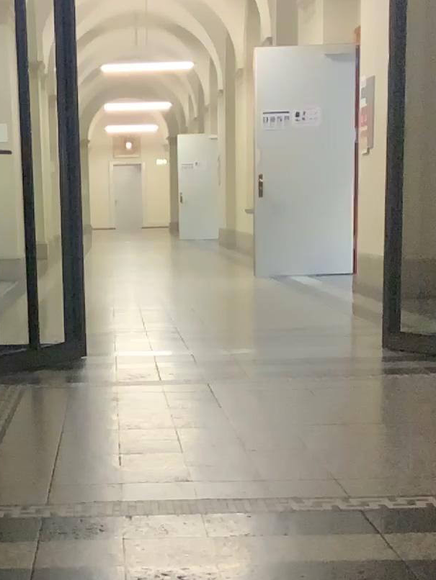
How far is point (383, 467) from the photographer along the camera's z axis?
3375 millimetres

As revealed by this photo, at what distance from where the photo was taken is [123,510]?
2910 mm

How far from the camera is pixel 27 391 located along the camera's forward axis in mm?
4758

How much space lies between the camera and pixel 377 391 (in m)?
4.63

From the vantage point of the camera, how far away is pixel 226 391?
463 centimetres
